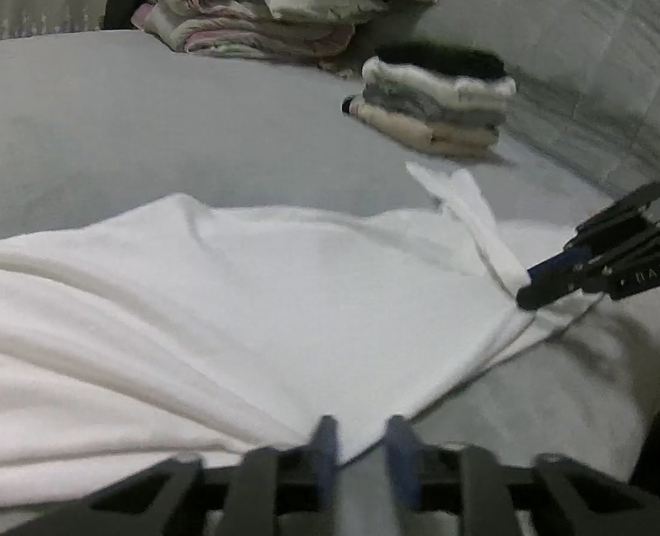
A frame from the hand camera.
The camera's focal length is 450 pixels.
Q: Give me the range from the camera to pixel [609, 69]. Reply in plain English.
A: 718 millimeters from the camera.
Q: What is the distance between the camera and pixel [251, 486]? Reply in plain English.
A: It's roughly 80 millimeters from the lens.
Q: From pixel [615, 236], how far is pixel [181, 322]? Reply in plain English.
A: Around 279 millimeters.
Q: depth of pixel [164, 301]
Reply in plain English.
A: Maybe 190 millimeters.
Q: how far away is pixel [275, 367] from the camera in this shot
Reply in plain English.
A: Roughly 182 millimeters.
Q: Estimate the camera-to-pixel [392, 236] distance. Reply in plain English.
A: Depth: 304 millimeters.
